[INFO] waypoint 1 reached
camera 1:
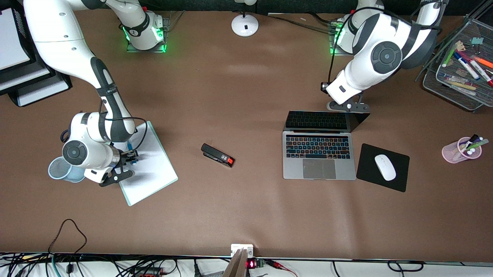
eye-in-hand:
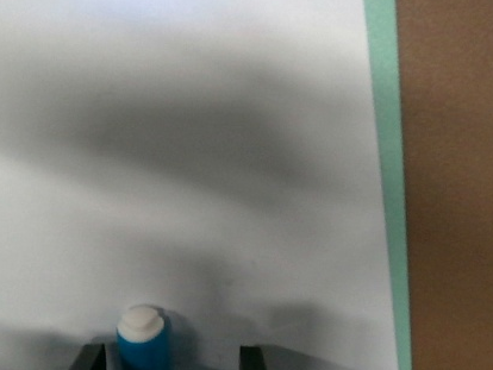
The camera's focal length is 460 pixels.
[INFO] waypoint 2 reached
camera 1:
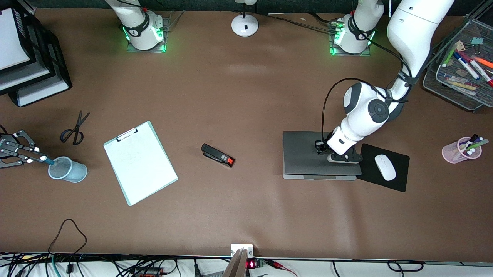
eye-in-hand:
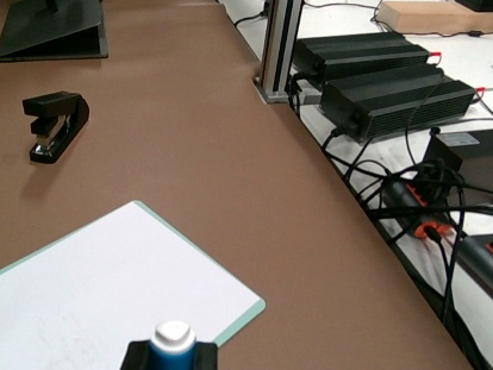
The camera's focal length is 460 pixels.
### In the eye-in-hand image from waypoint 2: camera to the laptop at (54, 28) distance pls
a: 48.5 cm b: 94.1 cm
b: 94.1 cm

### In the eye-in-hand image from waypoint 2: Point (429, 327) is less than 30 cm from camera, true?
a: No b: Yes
a: No

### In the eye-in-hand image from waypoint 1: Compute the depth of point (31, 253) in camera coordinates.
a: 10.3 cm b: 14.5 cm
b: 14.5 cm

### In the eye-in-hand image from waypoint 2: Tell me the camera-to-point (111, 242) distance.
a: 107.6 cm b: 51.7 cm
b: 51.7 cm

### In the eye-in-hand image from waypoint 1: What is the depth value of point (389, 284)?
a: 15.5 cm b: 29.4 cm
a: 15.5 cm

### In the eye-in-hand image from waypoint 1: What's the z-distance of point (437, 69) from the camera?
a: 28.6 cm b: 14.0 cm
b: 14.0 cm

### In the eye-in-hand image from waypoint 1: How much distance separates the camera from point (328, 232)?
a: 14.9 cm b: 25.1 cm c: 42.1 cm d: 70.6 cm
a: 14.9 cm

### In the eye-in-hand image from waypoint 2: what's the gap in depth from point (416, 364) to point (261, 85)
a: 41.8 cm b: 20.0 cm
a: 41.8 cm

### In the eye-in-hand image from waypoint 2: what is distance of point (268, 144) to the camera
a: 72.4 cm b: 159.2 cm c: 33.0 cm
a: 72.4 cm

